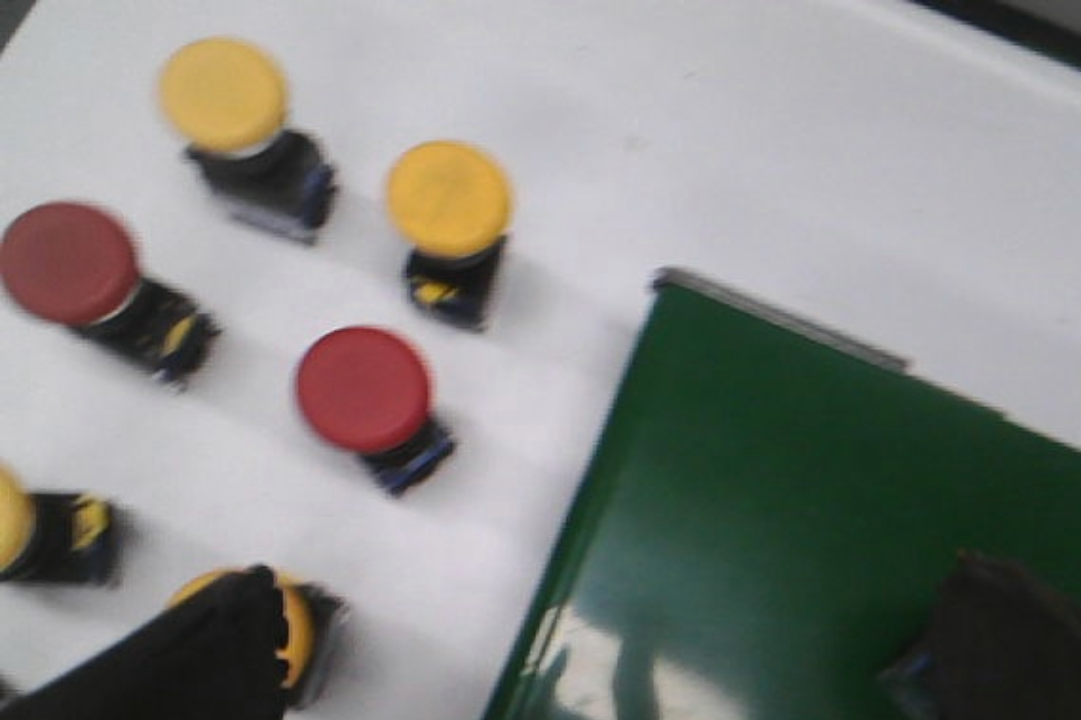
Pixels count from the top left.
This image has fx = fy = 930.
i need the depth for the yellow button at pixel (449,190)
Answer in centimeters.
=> 27.6 centimeters.
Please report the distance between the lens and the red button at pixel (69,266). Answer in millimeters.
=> 260 millimeters.
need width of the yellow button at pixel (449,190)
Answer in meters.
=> 0.036 meters.
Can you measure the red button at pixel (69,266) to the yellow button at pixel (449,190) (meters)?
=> 0.107 meters.
